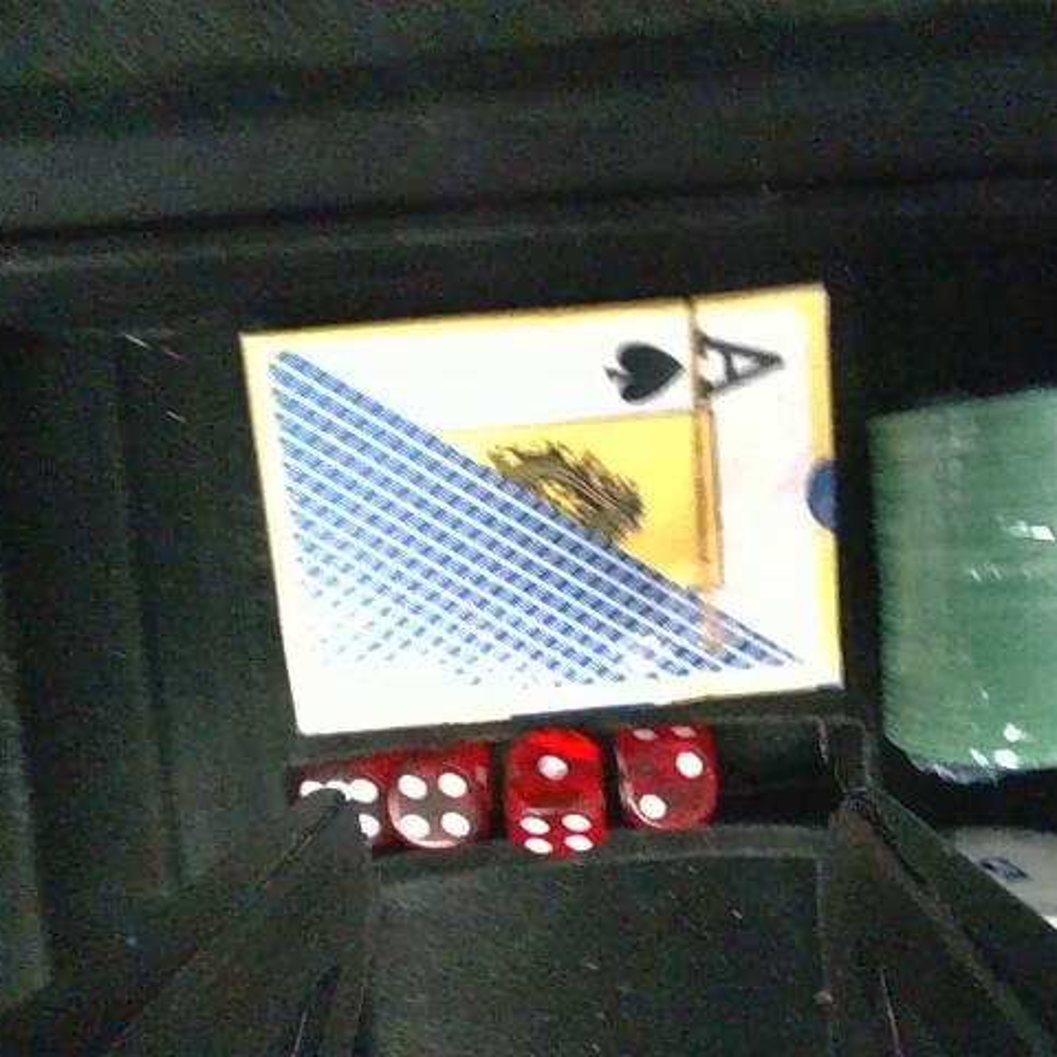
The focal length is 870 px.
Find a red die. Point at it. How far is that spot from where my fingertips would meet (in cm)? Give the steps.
Where the fingertips would meet: at (594, 833), depth: about 9.5 cm
Red die: at (556, 813), depth: about 14.9 cm
Forward = object depth - fingertip depth = 14.9 - 9.5 = 5.4 cm
Right of the fingertips: about -0.6 cm
Down from the fingertips: about 1.6 cm
Straight-line distance = sqrt(forward^2 + right^2 + down^2) = sqrt(5.4^2 + (-0.6)^2 + 1.6^2) = 5.7 cm
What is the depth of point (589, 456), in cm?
13.9
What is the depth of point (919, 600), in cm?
13.7
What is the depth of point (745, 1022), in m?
0.17
